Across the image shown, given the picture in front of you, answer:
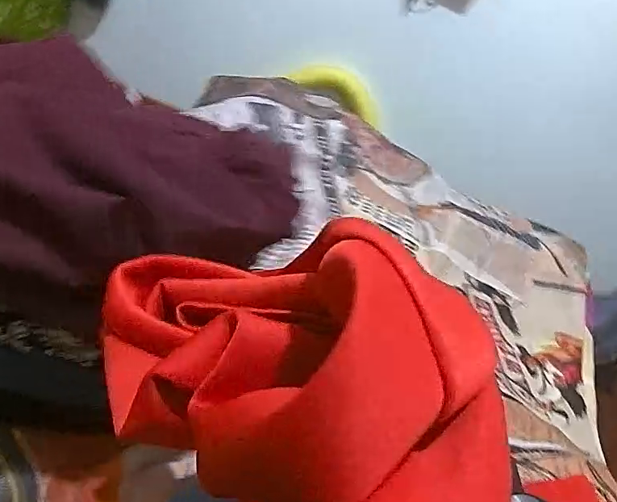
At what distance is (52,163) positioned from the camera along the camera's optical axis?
21.3 centimetres

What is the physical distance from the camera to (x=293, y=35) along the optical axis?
141.9 cm

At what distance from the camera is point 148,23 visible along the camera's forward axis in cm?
145.7

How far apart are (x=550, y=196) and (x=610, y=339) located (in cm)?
52.6

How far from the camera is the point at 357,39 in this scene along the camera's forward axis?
54.79 inches

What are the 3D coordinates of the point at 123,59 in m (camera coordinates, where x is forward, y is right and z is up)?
(1.531, -0.655, 0.648)

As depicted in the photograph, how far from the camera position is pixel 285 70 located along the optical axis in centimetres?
147.8

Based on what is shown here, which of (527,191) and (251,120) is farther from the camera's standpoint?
(527,191)

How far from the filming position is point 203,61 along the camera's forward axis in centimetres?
150.3

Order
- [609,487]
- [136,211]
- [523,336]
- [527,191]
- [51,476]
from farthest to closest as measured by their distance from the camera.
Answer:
[527,191] → [523,336] → [609,487] → [51,476] → [136,211]

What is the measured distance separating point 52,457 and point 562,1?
1.558 meters

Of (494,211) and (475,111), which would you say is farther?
(475,111)

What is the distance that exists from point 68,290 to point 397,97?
138.6cm

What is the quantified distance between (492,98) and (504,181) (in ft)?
0.956

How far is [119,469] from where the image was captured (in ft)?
1.040

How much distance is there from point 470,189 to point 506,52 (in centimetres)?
47.2

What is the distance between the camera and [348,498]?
0.228 feet

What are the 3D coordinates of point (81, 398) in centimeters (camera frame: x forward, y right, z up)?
(31.2, -16.3, -9.6)

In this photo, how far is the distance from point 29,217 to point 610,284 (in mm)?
1909

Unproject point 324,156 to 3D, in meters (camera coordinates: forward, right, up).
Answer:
(0.737, 0.021, 0.142)

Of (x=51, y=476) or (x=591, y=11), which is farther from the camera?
(x=591, y=11)

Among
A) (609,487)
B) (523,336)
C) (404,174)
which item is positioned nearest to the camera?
(609,487)

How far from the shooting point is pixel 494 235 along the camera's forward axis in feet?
2.550
